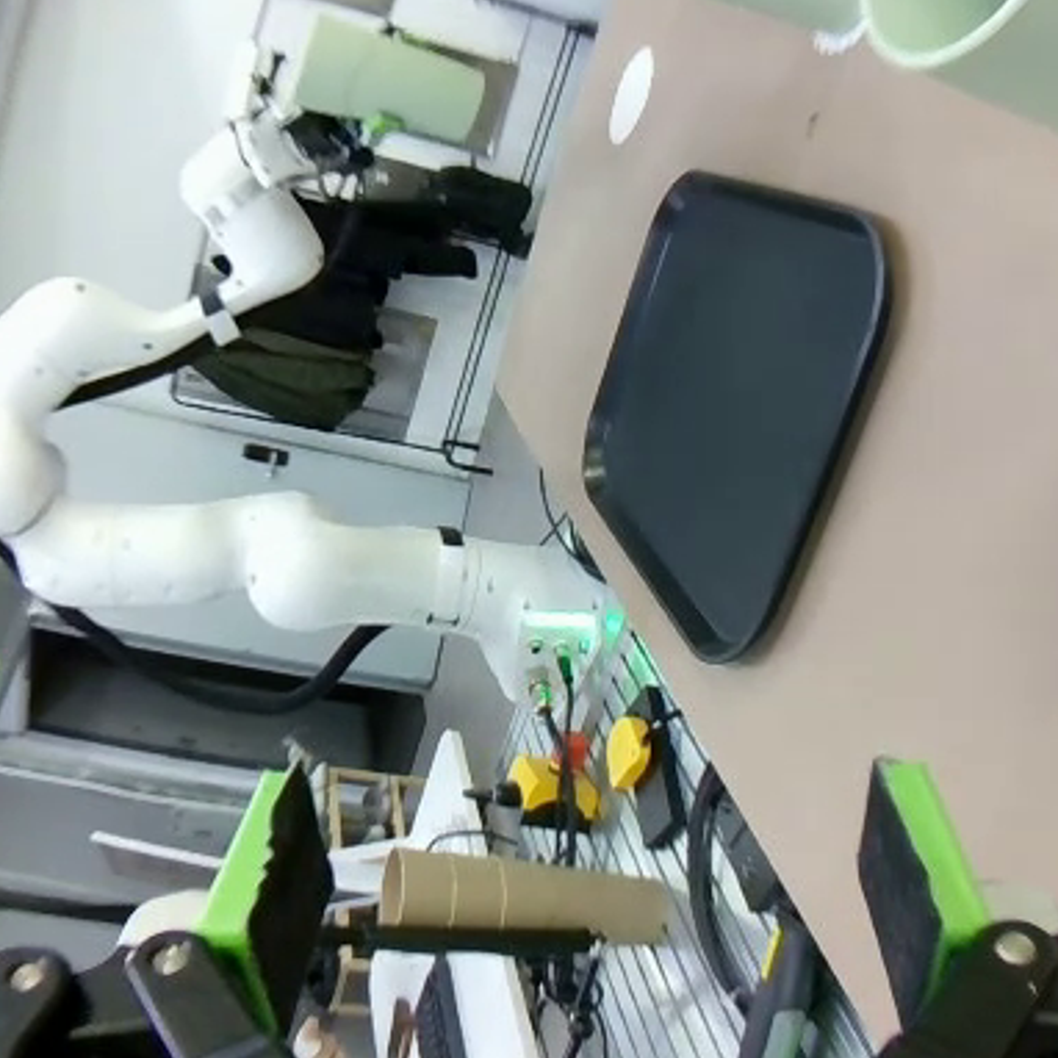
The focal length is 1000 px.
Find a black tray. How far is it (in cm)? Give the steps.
Location: (743, 364)
Endpoints: (663, 606), (797, 198)
Apparent size = sqrt((797 - 663)^2 + (606 - 198)^2) = 429 px
Actual size ≈ 26.4 cm
Depth = focal length * actual size / apparent size = 1000 * 26.4 / 429 = 61.5 cm
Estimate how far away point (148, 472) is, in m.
4.27
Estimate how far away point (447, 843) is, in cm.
124.4
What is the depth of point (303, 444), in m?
4.43
